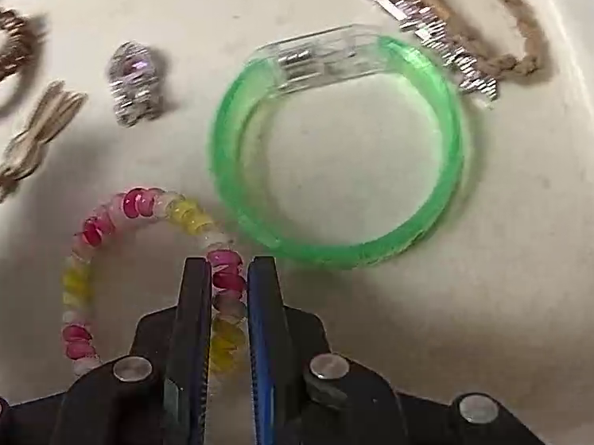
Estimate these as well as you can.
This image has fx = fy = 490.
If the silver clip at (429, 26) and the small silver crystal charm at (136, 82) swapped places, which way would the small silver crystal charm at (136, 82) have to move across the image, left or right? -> right
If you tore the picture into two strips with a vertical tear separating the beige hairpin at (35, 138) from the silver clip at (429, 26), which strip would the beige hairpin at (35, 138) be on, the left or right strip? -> left
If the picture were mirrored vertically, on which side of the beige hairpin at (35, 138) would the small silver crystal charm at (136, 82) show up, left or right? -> right
